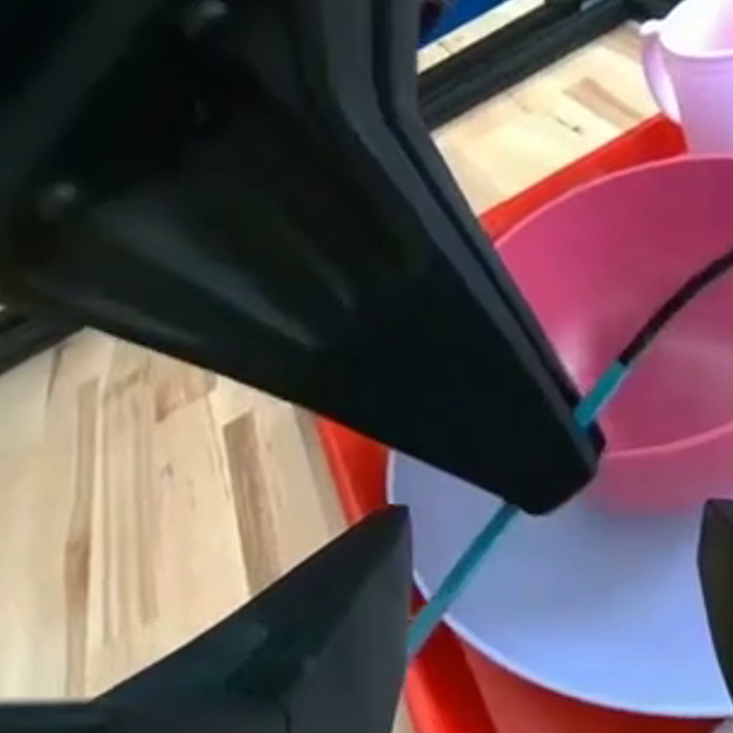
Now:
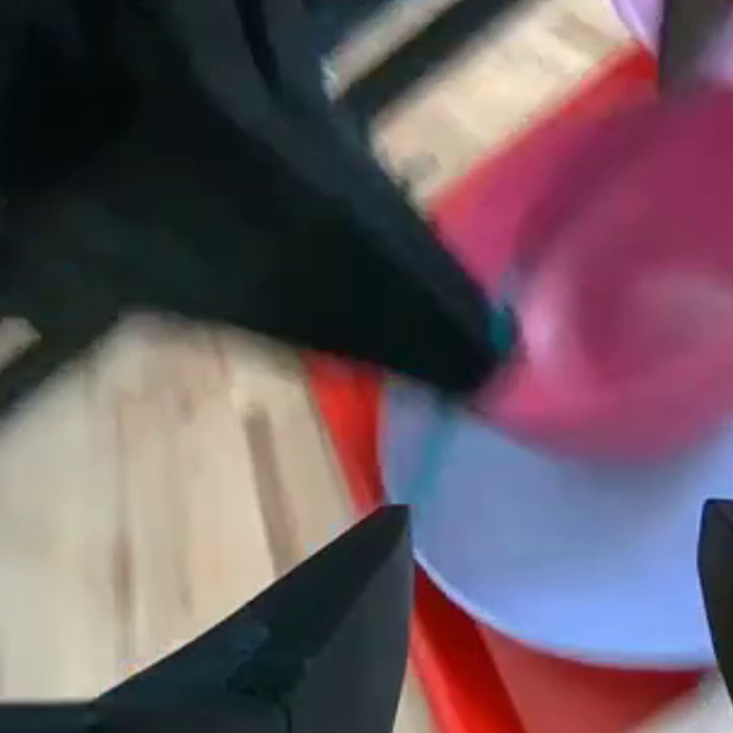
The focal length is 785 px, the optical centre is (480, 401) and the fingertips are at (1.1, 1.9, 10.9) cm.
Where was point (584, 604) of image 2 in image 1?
[593, 646]
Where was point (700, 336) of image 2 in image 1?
[719, 405]
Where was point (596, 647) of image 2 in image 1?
[603, 688]
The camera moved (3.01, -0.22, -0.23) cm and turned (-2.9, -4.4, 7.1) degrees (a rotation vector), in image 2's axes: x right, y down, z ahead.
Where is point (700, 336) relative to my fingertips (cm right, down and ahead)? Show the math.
Match in image 1: (719, 405)
Lens distortion: small
With the camera's turn undone = (719, 405) rotated by (2.9, 4.4, -7.1) degrees = (783, 331)
Parallax in x = 783 - 700 = 83 px
Pixels from centre = 783 - 480 = 303 px
Depth = (focal length * move right - pixels from centre * move ahead) / parallax = (785 * 3.01 - 303 * (-0.23)) / 83 = (2362.85 - (-69.69)) / 83 = 2432.54 / 83 = 29.3 cm
Right of the camera = (x - centre x) * depth / focal length = (700 - 480) * 29.3 / 785 = 8.2 cm
Down from the camera = (y - centre y) * depth / focal length = (336 - 401) * 29.3 / 785 = -2.4 cm
From the fingertips = (right, down, depth) - fingertips = (8.2, -2.4, 29.3) - (1.1, 1.9, 10.9) = (7.1, -4.3, 18.4) cm
Is that point where the fingertips would close? no
